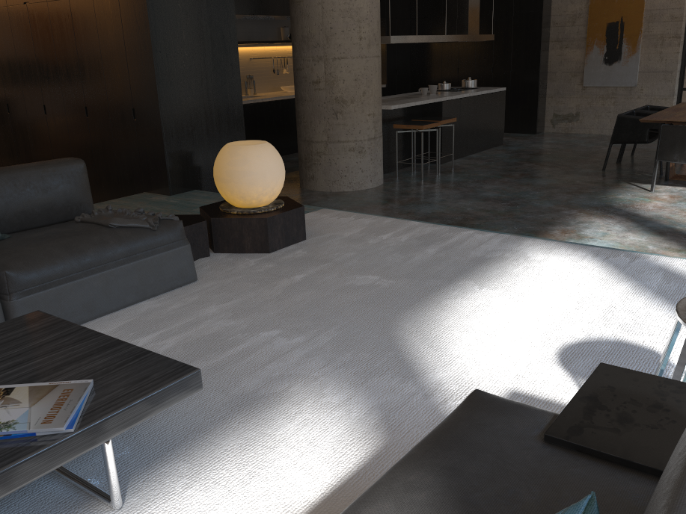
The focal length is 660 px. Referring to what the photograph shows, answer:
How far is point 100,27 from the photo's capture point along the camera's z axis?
5.95m

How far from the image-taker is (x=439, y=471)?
53.1 inches

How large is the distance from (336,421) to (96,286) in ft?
5.10

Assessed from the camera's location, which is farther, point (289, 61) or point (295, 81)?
point (289, 61)

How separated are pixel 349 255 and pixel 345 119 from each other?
4.15 meters

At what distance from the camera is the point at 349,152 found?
798 cm

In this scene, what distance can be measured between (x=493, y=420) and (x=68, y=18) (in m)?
6.07

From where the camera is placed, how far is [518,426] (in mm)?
1497

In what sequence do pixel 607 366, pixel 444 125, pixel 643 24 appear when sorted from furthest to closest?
pixel 643 24 > pixel 444 125 > pixel 607 366

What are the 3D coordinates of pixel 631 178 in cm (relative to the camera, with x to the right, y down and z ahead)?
(361, -99, 825)

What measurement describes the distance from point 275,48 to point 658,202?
24.2ft

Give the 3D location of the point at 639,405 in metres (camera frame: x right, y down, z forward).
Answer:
(0.70, 0.35, 1.55)

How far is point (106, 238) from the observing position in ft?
10.8

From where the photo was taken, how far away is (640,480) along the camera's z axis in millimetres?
1322

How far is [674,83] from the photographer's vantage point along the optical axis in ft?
36.7

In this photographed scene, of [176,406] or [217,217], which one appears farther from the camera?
[217,217]

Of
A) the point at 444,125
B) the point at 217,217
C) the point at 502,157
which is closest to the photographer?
the point at 217,217

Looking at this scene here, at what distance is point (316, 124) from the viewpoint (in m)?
7.95

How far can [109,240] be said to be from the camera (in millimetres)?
3276

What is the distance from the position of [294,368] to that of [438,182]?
6.10 meters

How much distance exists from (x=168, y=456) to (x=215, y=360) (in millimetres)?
680

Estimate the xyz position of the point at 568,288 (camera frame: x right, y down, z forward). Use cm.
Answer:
(116, 16, 338)

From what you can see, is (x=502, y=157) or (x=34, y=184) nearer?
(x=34, y=184)
